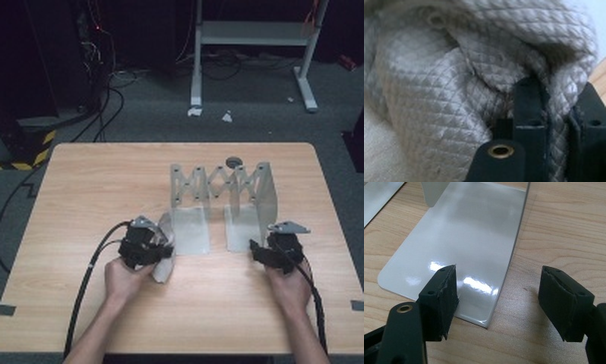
What's the depth of the point at (406, 138) in this frame?
approx. 10.4 centimetres
i need the depth for the point at (543, 52)
approx. 9.4 centimetres
Camera-to-crumpled grey quilted cloth at (453, 56) range?
approx. 9.8 centimetres
In this image, which is closer: the point at (374, 179) or the point at (529, 121)?
the point at (529, 121)
At what distance from the camera does the point at (373, 177) appear?
approx. 11.2 centimetres
